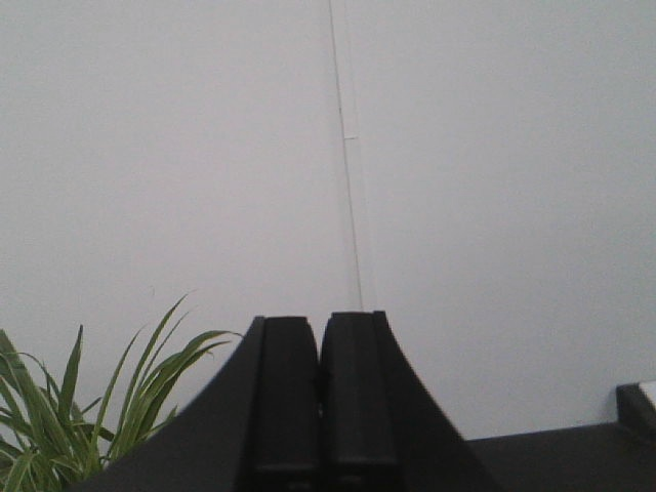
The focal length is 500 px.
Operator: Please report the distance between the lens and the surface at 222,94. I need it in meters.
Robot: 0.88
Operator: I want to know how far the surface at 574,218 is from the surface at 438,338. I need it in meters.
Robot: 0.33
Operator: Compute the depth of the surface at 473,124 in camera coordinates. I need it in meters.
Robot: 0.91
